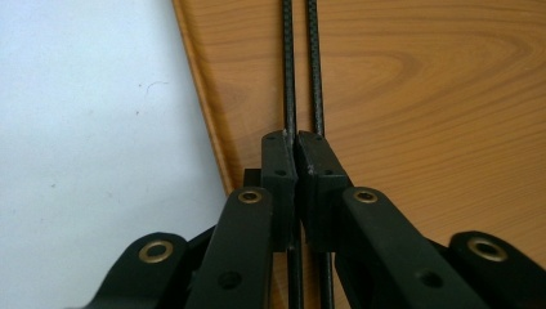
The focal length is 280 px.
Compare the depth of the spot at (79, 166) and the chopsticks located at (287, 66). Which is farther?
The chopsticks located at (287, 66).

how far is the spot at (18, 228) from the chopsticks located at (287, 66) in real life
11.5 centimeters.

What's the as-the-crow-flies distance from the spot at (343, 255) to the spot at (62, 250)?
9.0 centimeters.

